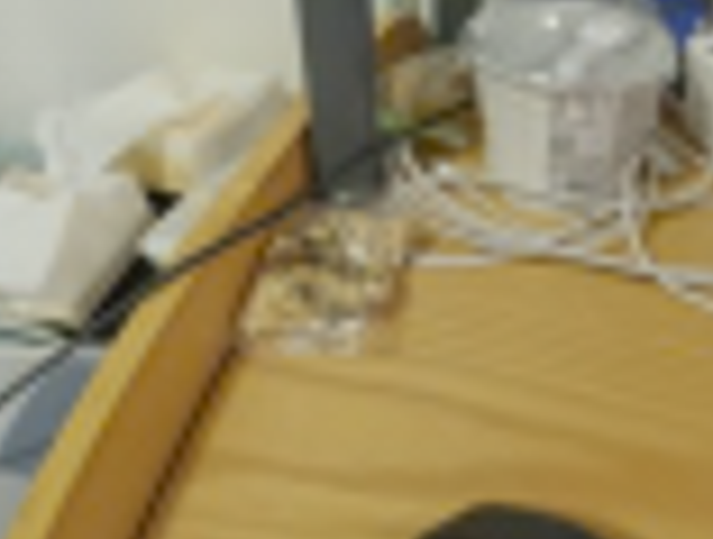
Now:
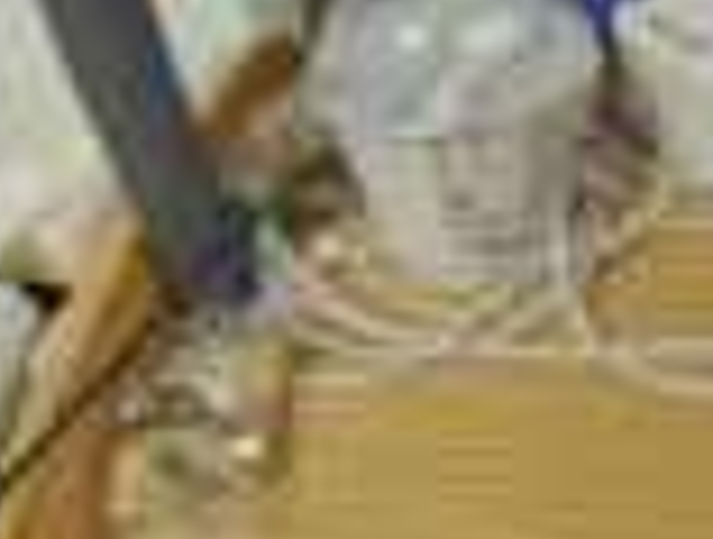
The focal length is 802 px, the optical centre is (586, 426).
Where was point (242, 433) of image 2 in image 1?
[371, 280]
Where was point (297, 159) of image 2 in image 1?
[427, 105]
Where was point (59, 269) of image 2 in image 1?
[175, 177]
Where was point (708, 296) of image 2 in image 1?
out of view
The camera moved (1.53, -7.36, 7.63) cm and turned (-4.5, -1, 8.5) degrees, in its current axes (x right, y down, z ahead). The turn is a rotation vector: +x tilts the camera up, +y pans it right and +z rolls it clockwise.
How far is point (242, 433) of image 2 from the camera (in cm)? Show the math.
Same point in image 1: (371, 280)
Lens distortion: too large to triangulate
Estimated depth ≈ 23.5 cm
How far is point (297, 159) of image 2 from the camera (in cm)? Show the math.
Same point in image 1: (427, 105)
Lens distortion: too large to triangulate
Estimated depth ≈ 29.3 cm
